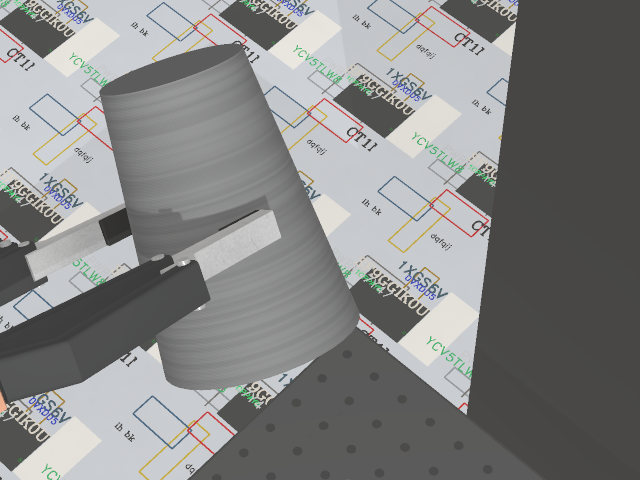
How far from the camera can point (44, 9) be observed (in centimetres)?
220.5

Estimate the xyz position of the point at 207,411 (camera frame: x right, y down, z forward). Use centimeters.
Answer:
(-12.7, 19.4, 188.5)

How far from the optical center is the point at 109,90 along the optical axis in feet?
1.989

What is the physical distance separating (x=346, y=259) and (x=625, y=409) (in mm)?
986

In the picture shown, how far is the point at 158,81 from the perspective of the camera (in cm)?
59.3

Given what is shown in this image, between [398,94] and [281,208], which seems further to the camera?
[398,94]

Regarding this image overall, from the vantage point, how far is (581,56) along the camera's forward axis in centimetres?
80.9

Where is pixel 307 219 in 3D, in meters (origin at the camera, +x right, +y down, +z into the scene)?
(-0.005, -0.008, 0.615)

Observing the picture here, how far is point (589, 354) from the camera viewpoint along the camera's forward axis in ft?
3.299

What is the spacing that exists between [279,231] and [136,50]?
161.6 centimetres

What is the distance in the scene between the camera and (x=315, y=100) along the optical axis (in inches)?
83.32

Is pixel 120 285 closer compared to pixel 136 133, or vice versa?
pixel 120 285

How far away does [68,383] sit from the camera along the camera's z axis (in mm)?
507

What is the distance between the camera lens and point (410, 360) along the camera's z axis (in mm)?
1915

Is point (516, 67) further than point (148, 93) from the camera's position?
Yes

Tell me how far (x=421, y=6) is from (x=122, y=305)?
171.8cm

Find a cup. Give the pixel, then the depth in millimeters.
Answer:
(206, 180), 591 millimeters

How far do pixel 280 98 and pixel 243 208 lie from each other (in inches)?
60.39
